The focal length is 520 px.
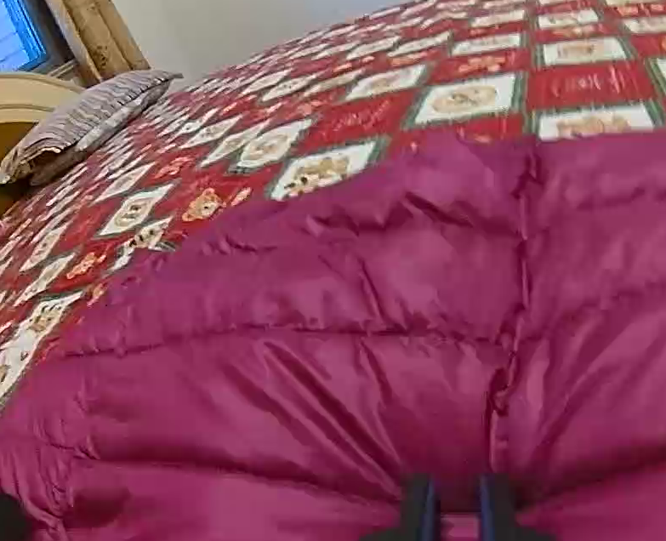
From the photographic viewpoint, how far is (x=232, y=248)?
0.21 metres

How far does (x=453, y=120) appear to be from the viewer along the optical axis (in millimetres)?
368

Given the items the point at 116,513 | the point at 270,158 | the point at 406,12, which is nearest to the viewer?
the point at 116,513

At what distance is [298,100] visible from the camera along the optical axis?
2.006ft

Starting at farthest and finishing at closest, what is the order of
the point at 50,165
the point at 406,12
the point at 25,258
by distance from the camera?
the point at 50,165 → the point at 406,12 → the point at 25,258

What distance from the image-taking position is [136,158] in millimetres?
814

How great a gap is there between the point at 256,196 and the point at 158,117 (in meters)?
0.91

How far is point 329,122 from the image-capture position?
466 mm

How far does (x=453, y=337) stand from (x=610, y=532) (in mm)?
65

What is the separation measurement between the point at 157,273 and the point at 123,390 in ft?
0.21

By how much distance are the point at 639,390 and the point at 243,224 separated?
0.16 m

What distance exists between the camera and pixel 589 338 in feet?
0.38

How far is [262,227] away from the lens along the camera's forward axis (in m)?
0.21

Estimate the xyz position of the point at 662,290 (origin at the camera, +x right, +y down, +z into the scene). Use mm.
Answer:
(85, 3, 117)

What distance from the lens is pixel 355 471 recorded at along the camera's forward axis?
0.12 metres

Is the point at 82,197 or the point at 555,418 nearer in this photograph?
the point at 555,418

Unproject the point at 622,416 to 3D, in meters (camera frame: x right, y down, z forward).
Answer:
(0.063, 0.031, 0.099)

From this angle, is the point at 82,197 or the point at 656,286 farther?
the point at 82,197

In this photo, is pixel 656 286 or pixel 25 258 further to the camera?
pixel 25 258

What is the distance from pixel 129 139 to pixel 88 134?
1.032 feet

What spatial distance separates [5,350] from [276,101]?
446 mm

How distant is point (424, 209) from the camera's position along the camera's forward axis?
0.576ft

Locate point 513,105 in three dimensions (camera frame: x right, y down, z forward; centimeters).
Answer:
(12.5, -12.5, 35.5)
